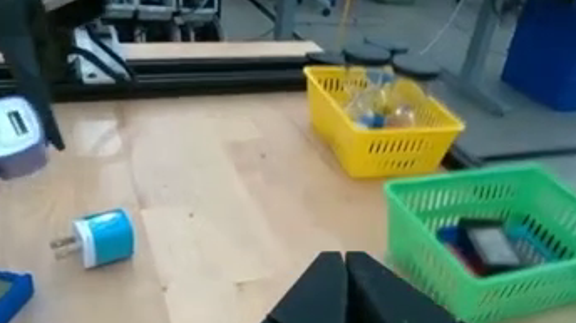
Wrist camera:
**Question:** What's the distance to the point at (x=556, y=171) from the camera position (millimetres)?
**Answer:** It's roughly 2331 millimetres from the lens.

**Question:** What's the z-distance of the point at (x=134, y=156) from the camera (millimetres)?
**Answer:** Looks like 499 millimetres.

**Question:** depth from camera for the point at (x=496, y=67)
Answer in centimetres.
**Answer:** 336.1 centimetres, roughly.

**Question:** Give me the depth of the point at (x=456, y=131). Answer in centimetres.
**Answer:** It's about 49.3 centimetres away.

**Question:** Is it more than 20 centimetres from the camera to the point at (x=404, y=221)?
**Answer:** Yes

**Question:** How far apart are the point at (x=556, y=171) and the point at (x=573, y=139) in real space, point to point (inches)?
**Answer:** They're about 16.3 inches apart.

